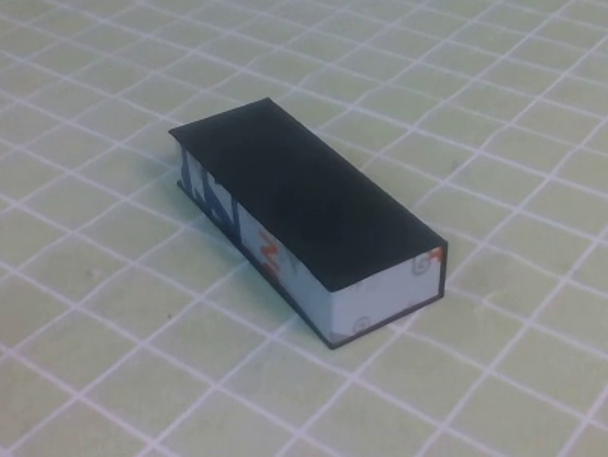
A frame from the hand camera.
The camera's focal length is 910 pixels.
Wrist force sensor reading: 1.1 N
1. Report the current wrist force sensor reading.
The wrist force sensor reads 1.1 N.
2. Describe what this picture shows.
A rectangular box with a black top and white printed sides rests on a pale green surface marked with a grid of white lines.
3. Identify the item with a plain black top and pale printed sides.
It looks like a small rectangular box.
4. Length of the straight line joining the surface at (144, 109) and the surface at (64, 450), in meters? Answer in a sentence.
The distance from the surface at (144, 109) to the surface at (64, 450) is 0.278 m.
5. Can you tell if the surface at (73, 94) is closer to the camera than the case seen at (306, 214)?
No
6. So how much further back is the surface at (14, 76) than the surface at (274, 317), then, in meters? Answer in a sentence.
Behind the surface at (274, 317), at a greater camera distance, sits the surface at (14, 76), by 0.206 m.
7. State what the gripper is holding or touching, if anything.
Nothing; no gripper is visible.
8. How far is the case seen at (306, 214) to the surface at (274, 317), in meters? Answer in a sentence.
The estimated distance from the surface at (274, 317) to the case seen at (306, 214) is 0.053 m.
